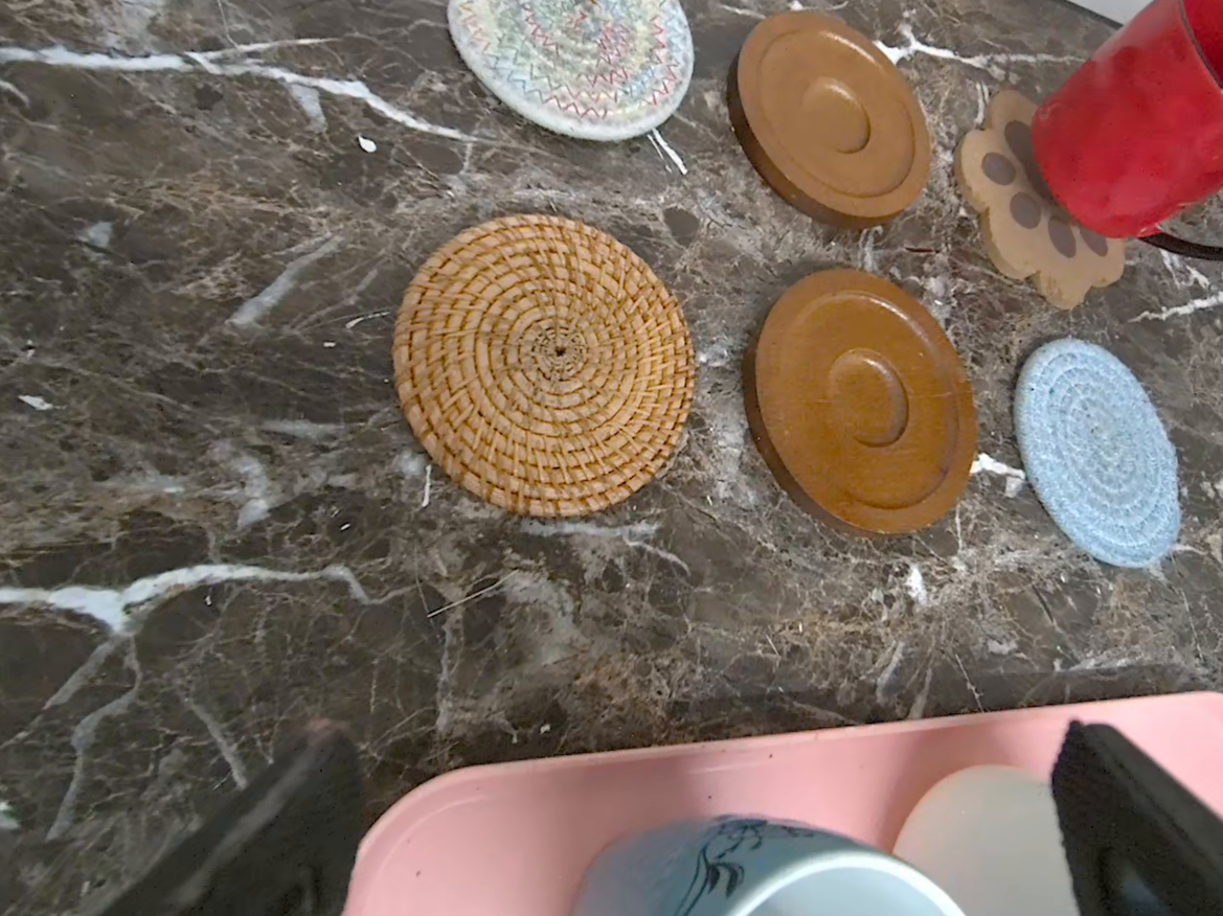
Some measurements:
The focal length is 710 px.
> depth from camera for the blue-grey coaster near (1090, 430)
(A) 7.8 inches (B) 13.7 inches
(B) 13.7 inches
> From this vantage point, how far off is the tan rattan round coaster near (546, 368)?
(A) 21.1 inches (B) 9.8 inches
(B) 9.8 inches
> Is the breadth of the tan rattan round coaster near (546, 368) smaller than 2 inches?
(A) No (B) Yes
(A) No
